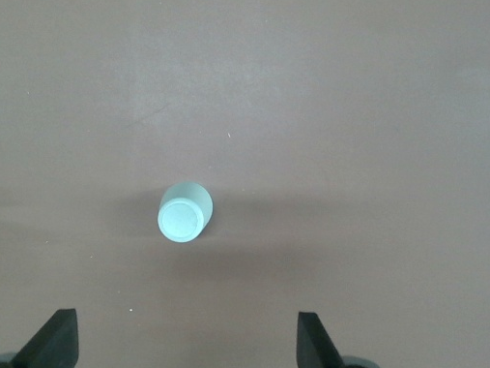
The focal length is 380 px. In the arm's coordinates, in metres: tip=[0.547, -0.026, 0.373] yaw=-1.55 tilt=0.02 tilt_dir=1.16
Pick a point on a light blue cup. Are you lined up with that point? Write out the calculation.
Light blue cup: at (187, 206)
Spot straight below the gripper: (210, 200)
Gap right in the image ≈ -0.027 m
Gap up in the image ≈ 0.002 m
Image right, in the arm's axes = (cos(yaw), sin(yaw)) = (cos(-1.55), sin(-1.55)) = (0.021, -1.000)
Image up, in the arm's axes = (-sin(yaw), cos(yaw)) = (1.000, 0.021)
Move = gap right × image right + gap up × image up = -0.027 × (0.021, -1.000) + 0.002 × (1.000, 0.021) = (0.001, 0.027) m
New position = tip + move = (0.547, -0.026) + (0.001, 0.027) = (0.548, 0.001) m
Distance to move = √(0.001² + 0.027²) = 0.027 m
Lined up (within 0.02 m)? 0.027 ≥ 0.02, so no
